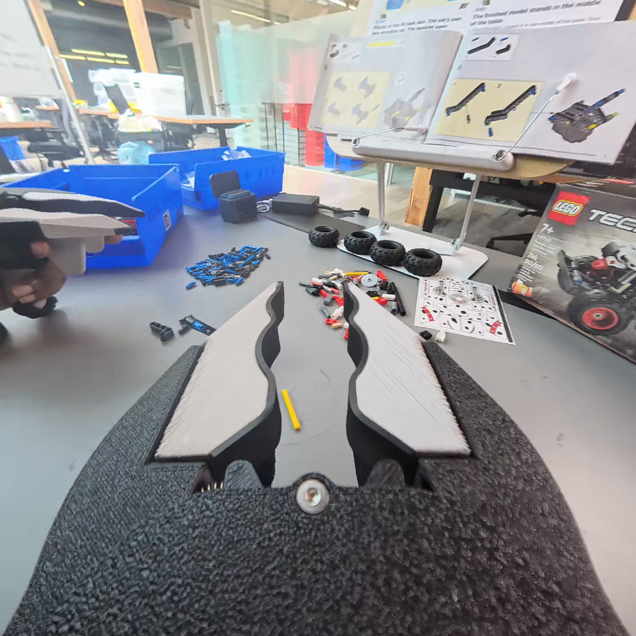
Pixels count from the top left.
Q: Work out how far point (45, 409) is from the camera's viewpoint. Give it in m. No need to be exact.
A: 0.23
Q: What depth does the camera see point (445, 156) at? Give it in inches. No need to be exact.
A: 14
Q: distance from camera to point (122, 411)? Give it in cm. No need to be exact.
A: 23
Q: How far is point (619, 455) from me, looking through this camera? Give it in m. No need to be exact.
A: 0.21
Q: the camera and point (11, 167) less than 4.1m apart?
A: yes
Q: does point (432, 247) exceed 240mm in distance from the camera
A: yes
